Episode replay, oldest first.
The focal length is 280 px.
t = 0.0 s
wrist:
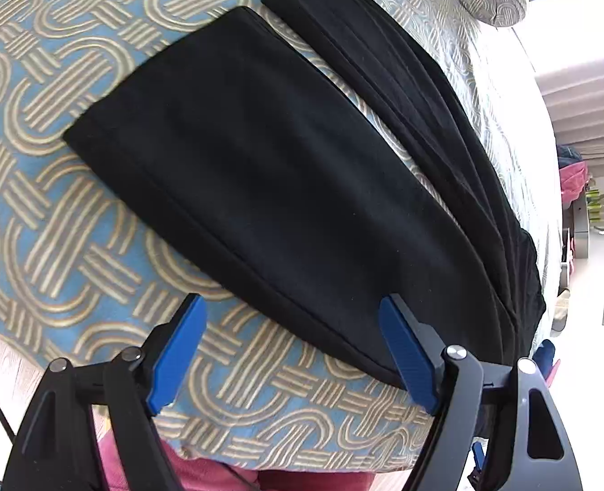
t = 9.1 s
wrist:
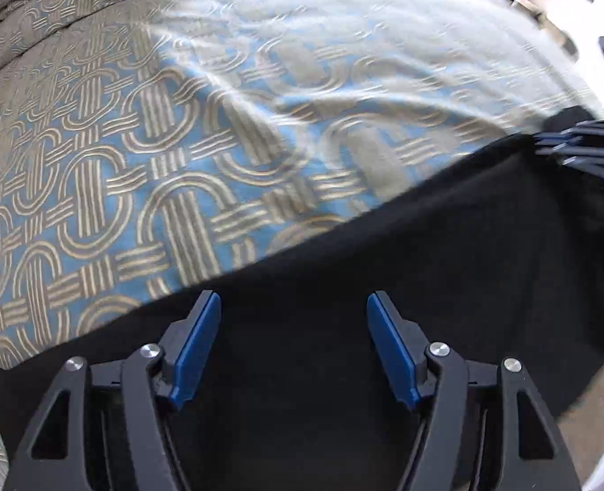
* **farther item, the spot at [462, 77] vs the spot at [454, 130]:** The spot at [462, 77].
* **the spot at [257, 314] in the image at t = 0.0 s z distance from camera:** 13.7 cm.
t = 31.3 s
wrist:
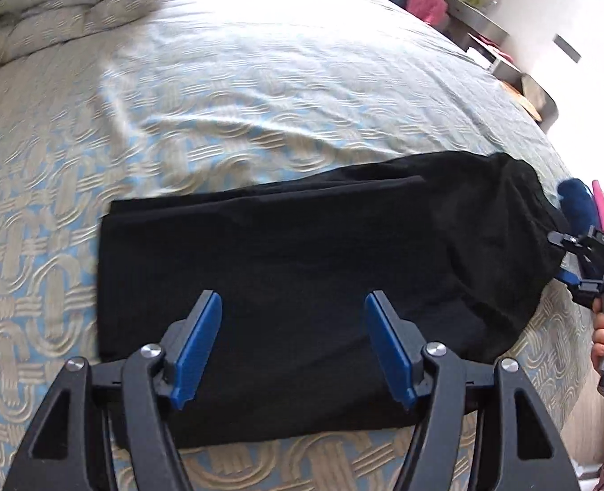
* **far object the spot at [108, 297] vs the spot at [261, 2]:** The spot at [261, 2].
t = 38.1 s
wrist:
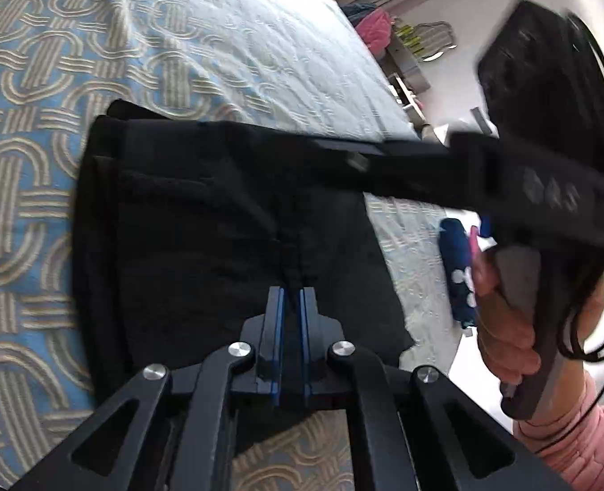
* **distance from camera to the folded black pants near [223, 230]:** 17.5 cm.
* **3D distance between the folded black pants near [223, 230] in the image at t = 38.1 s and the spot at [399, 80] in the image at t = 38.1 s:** 242.2 cm.
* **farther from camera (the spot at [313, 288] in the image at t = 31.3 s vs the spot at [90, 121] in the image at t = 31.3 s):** The spot at [90, 121] in the image at t = 31.3 s.
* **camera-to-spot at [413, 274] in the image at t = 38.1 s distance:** 45.6 cm.
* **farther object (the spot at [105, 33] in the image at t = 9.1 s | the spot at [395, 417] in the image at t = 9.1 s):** The spot at [105, 33] in the image at t = 9.1 s.
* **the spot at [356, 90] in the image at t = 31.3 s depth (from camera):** 31.6 cm.
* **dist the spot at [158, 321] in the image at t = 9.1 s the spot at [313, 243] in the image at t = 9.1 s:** 8.7 cm.
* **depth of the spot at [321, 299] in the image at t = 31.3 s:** 18.0 cm.
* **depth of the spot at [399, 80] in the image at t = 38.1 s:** 193.6 cm.
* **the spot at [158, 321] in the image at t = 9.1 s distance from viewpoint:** 11.7 cm.
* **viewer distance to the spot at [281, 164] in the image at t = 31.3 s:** 23.3 cm.
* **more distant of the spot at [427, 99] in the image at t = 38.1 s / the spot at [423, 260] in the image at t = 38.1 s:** The spot at [427, 99] in the image at t = 38.1 s.
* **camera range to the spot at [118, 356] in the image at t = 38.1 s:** 11.0 cm.
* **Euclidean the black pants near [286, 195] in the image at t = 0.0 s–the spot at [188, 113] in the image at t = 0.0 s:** 6.6 cm.
